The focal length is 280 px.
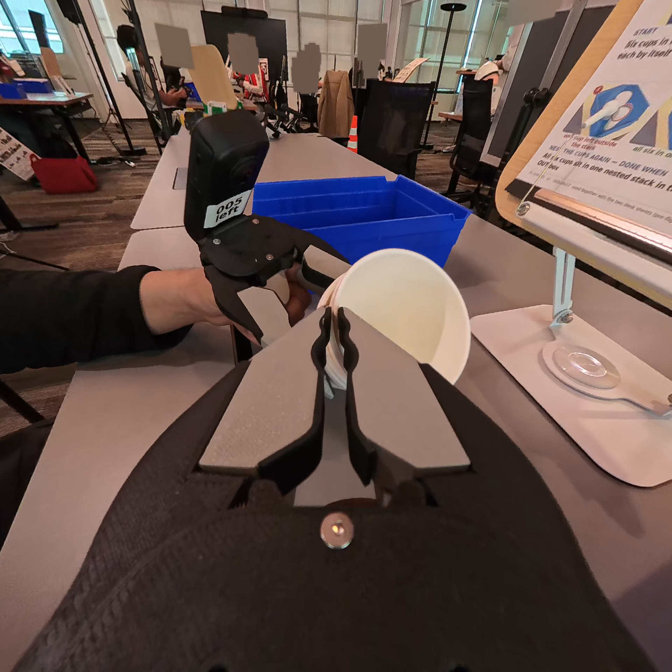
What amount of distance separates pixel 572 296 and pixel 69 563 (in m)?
0.63

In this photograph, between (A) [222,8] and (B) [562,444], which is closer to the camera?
(B) [562,444]

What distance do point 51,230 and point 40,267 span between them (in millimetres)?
669

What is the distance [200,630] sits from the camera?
1.54 inches

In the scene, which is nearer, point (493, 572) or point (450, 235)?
point (493, 572)

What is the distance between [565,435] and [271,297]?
0.959 ft

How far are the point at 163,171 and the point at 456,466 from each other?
1.15m

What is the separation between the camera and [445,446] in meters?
0.07

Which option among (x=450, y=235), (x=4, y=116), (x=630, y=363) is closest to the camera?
(x=630, y=363)

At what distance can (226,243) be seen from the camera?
8.77 inches

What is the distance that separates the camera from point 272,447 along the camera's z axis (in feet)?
0.22

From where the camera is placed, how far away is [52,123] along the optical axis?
3.02 m

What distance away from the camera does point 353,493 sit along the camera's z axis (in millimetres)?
218

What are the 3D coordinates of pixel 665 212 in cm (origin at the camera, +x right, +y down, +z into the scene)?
(22.9, -8.6, 19.6)

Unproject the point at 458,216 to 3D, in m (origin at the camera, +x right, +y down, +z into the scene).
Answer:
(0.185, -0.180, 0.424)

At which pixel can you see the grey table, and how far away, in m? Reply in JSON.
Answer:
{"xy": [109, 418], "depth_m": 0.257}

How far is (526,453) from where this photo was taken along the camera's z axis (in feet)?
0.81

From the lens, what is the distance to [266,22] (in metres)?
4.89
